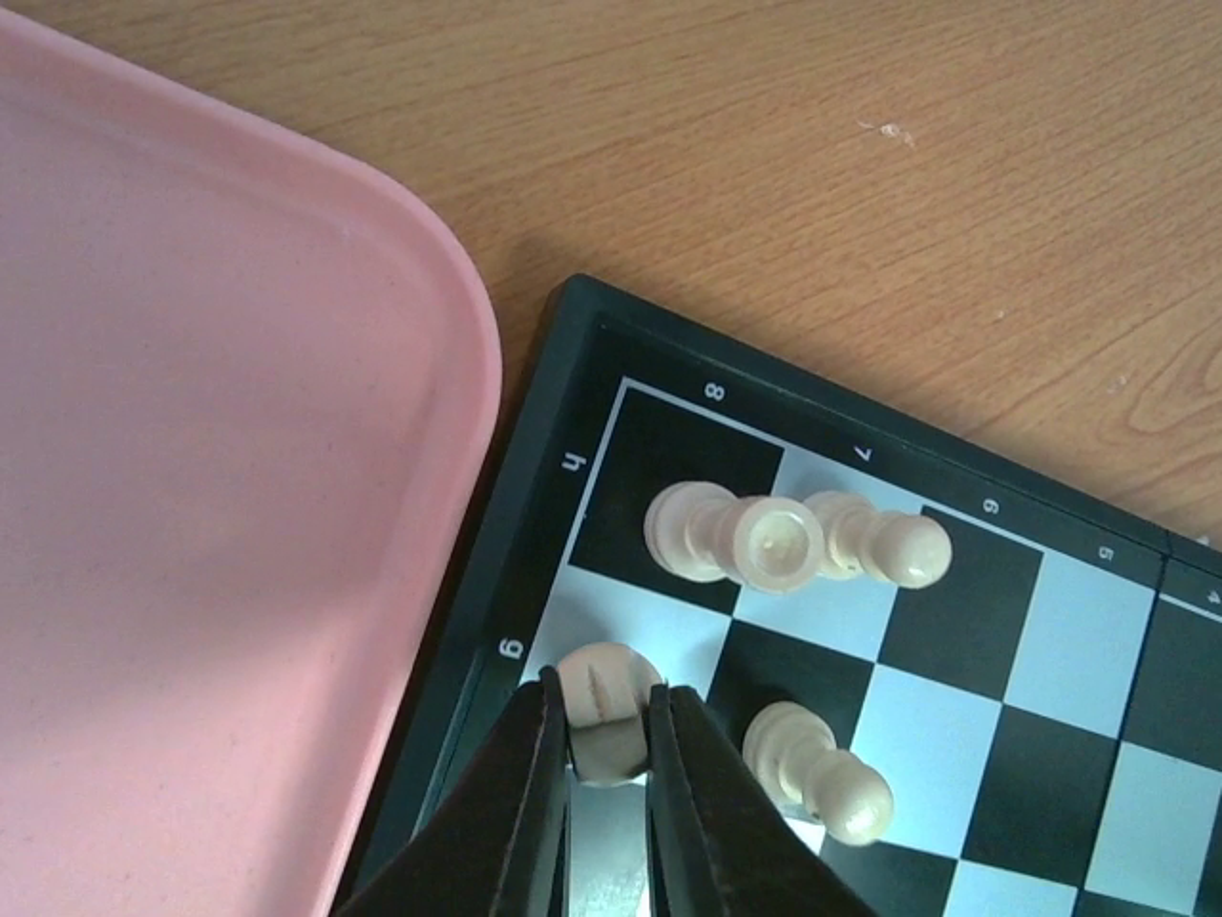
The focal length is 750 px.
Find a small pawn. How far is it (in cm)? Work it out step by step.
Pixel: (791, 753)
Opposite edges: (755, 719), (878, 837)
Apparent size = sqrt((878 - 755)^2 + (837 - 719)^2) = 170 px
Real size ≈ 2.7 cm
Distance = focal length * real size / apparent size = 750 * 2.7 / 170 = 11.9 cm
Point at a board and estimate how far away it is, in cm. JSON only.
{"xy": [1028, 698], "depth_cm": 15.0}
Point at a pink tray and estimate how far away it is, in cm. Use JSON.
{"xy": [252, 354], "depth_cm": 12.2}
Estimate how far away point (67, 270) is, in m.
0.115
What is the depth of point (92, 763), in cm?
11.6
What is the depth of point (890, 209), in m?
0.159
